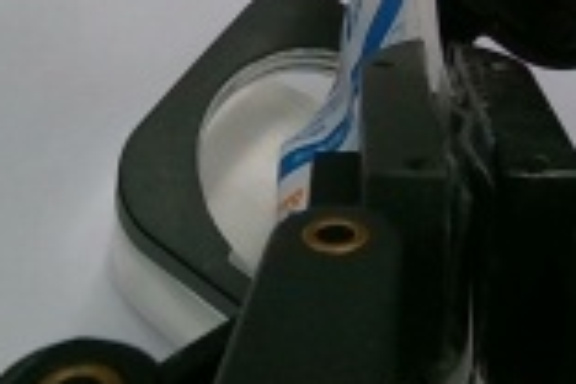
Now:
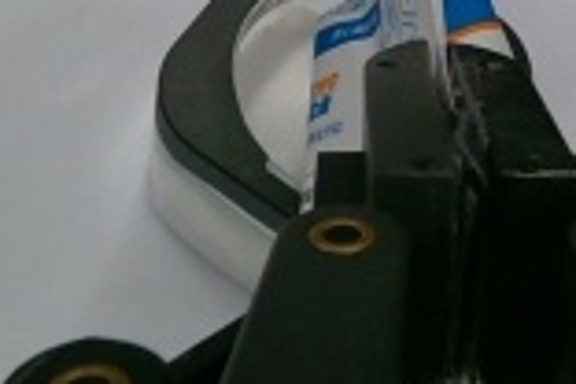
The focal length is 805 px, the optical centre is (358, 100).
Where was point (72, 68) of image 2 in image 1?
[36, 135]
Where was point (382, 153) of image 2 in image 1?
on the gripper
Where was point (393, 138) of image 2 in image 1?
on the gripper
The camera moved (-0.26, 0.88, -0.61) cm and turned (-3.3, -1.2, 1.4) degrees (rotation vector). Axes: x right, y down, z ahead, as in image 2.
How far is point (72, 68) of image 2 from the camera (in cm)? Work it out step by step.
Same point in image 1: (36, 135)
Lens distortion: small
With the camera's turn undone = (36, 135) rotated by (3.3, 1.2, -1.4) degrees = (56, 96)
Parallax in y = 96 − 68 = 28 px
Pixels from centre = 96 − 100 = -4 px
Depth = (focal length × move down − pixels from centre × move ahead) ÷ parallax = (805 × 0.88 − (-4) × (-0.61)) ÷ 28 = (708.4 − 2.44) ÷ 28 = 705.96 ÷ 28 = 25.2 cm
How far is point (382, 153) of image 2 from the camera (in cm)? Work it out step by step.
Same point in image 1: it moves with the camera, so can't triangulate
Estimated depth ≈ 8.6 cm
